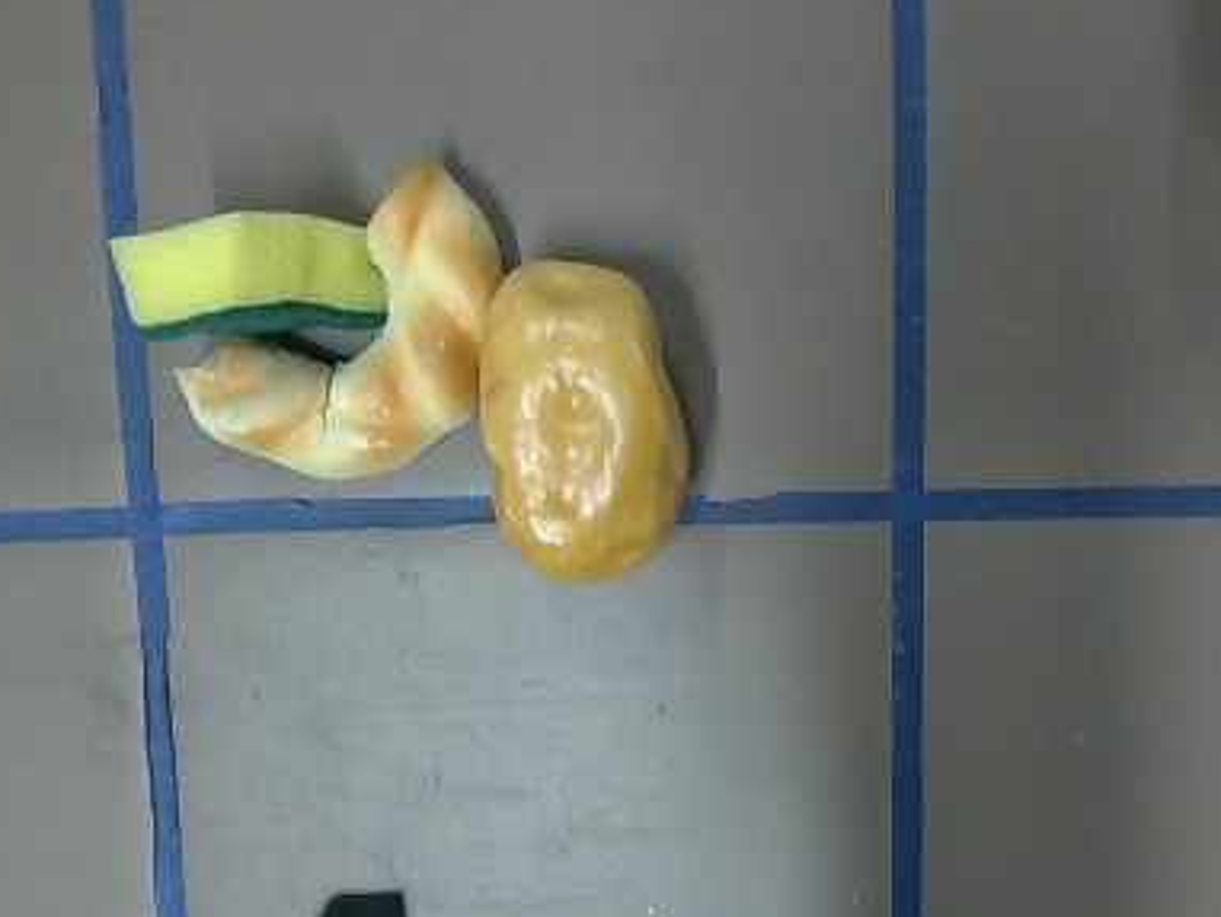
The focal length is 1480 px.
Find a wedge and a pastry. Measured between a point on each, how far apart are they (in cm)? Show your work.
Wedge: pixel (244, 276), depth ≈ 40.1 cm
Pastry: pixel (433, 337), depth ≈ 42.8 cm
Gap in the image plane ≈ 4.7 cm
Depth gap = 42.8 − 40.1 = 2.7 cm
Straight-line distance = √(gap in the image plane² + depth gap²) = √(4.7² + 2.7²) = 5.4 cm
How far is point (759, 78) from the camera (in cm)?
44.5
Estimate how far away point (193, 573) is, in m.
0.463
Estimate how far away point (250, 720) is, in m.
0.467
